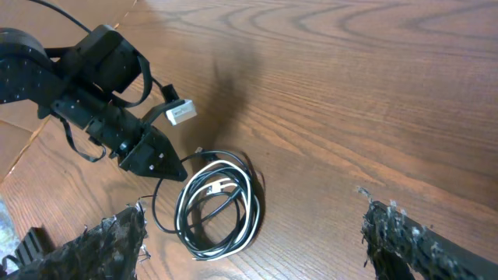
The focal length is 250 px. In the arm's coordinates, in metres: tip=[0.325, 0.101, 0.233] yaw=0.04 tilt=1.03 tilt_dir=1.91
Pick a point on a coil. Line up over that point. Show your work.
Coil: pixel (253, 214)
Going straight down, the gripper lands at: (342, 269)
Gap right in the image ≈ -0.103 m
Gap up in the image ≈ 0.069 m
Image right, in the arm's axes = (cos(yaw), sin(yaw)) = (cos(0.04), sin(0.04)) = (0.999, 0.040)
Image up, in the arm's axes = (-sin(yaw), cos(yaw)) = (-0.040, 0.999)
Move = gap right · image right + gap up · image up = -0.103 · (0.999, 0.040) + 0.069 · (-0.040, 0.999) = (-0.106, 0.065) m
New position = tip + move = (0.325, 0.101) + (-0.106, 0.065) = (0.219, 0.166) m
Distance to move = √((-0.106)² + 0.065²) = 0.124 m
Already lined up (within 0.02 m)? 0.124 ≥ 0.02, so no
